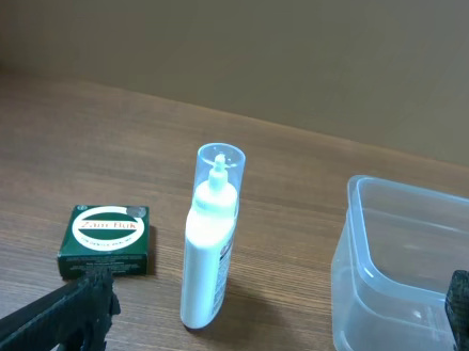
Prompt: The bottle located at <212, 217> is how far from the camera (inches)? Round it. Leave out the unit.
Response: 8

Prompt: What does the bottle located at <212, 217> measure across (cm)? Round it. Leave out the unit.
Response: 3

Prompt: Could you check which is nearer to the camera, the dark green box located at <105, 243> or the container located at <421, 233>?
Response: dark green box

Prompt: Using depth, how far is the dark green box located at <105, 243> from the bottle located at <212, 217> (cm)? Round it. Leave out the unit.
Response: 12

